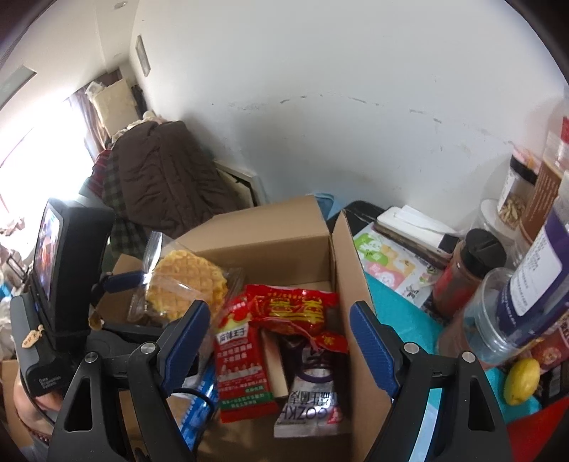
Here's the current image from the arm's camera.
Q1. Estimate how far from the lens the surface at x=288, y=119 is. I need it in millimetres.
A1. 460 mm.

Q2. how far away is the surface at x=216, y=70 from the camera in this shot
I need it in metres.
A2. 0.535 m.

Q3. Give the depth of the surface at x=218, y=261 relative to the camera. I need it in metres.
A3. 0.246 m.

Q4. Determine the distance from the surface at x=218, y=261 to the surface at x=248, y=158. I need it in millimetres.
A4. 592 mm.

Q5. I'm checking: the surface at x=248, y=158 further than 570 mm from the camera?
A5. Yes.

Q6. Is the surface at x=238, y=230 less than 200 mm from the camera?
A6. No.

